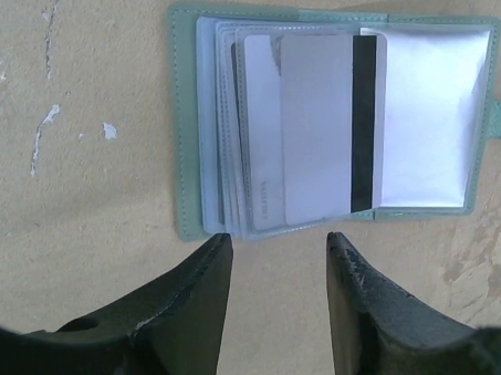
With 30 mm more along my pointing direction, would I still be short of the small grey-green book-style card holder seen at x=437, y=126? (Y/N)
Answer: Y
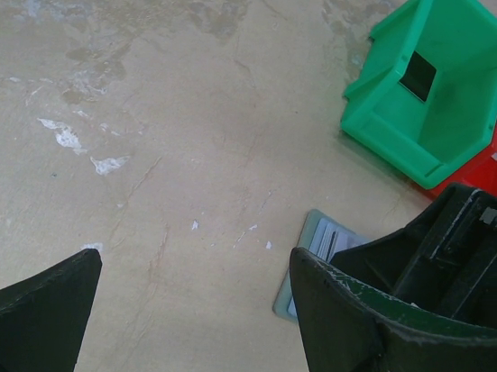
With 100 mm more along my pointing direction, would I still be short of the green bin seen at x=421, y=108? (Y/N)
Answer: Y
